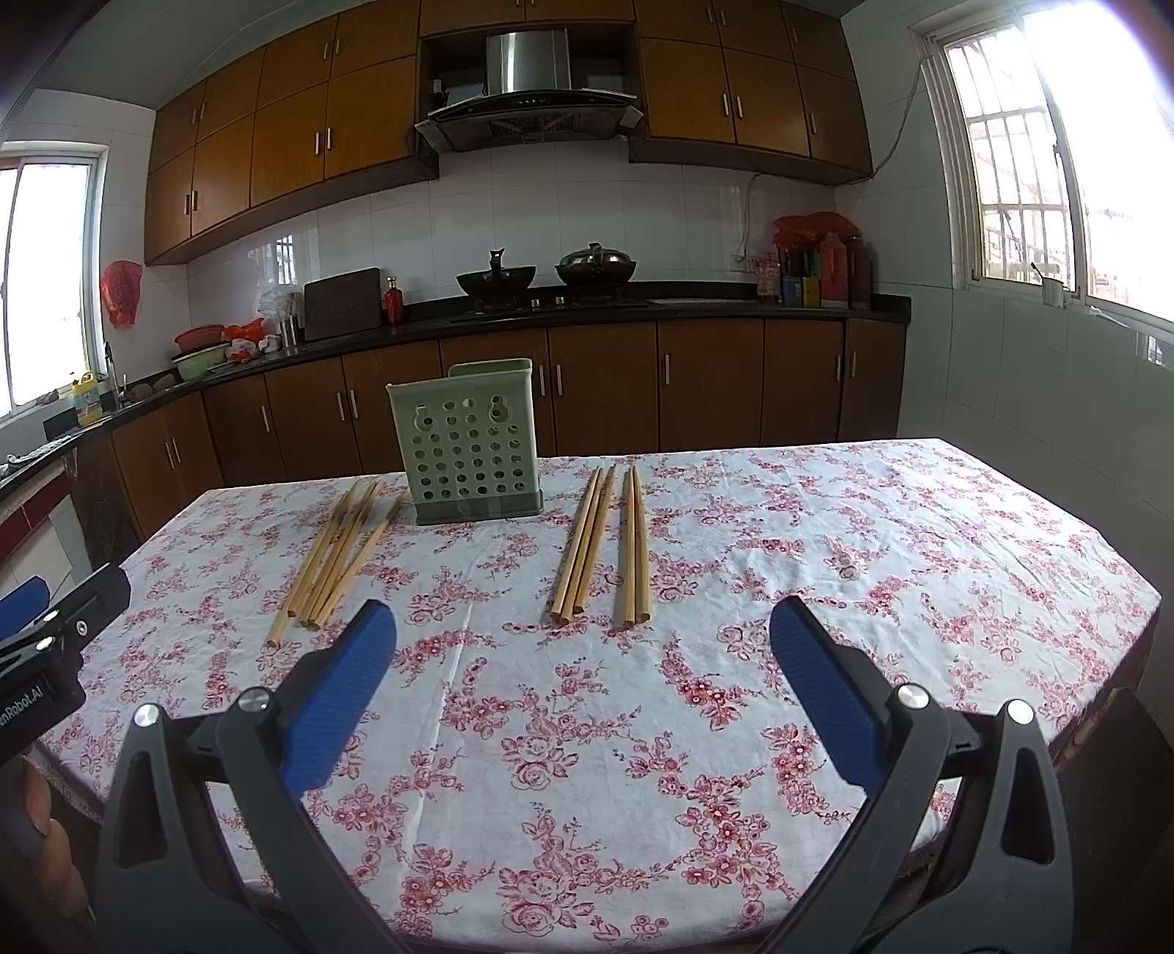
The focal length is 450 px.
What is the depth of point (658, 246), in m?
1.895
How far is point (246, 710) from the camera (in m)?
0.057
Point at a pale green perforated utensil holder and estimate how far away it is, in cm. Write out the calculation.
Pixel: (469, 458)
Opposite edges: (400, 449), (536, 436)
Size in pixels = √((536 - 400)² + (449 - 436)²) = 137 px
Real size ≈ 12.9 cm
Distance from the camera = focal length × real size / size in pixels = 450 × 12.9 / 137 = 42.4 cm
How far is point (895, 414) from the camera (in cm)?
169.4
